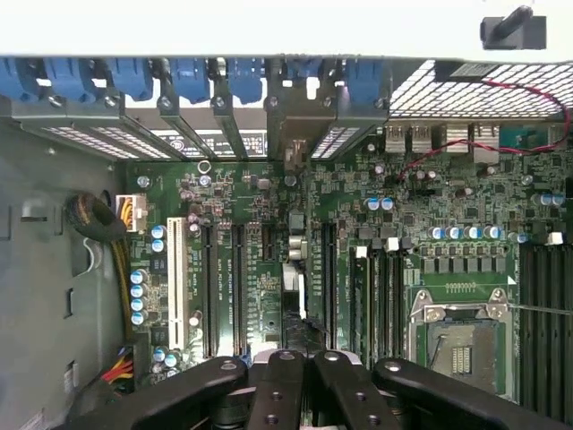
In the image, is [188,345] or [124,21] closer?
[124,21]

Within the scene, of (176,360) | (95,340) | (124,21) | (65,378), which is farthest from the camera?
(176,360)

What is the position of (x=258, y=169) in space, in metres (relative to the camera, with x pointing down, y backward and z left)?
(-0.034, -0.243, 0.019)

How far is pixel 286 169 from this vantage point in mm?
241

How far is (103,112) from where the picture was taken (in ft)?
0.43

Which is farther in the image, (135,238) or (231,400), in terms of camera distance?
(135,238)

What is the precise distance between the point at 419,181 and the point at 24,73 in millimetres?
223

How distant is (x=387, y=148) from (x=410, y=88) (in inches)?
2.82

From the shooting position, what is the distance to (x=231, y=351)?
24.1cm

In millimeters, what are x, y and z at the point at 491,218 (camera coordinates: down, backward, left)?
(-1, -250, -147)

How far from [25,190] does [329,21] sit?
0.459 ft

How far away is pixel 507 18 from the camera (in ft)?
0.31

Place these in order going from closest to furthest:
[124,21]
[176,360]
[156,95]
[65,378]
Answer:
1. [124,21]
2. [156,95]
3. [65,378]
4. [176,360]

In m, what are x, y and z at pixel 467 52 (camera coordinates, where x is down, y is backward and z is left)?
(-0.046, -0.096, -0.050)

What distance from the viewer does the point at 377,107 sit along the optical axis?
0.14 meters

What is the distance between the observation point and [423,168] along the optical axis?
0.803 feet

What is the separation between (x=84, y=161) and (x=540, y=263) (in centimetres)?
30.6

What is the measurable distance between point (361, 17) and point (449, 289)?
21.0 cm

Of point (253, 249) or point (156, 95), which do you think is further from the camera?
point (253, 249)

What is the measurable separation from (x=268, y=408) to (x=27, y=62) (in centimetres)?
13.3

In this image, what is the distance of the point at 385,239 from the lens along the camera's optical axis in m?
0.24

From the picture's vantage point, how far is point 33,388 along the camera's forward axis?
6.00 inches

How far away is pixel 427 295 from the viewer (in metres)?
0.25
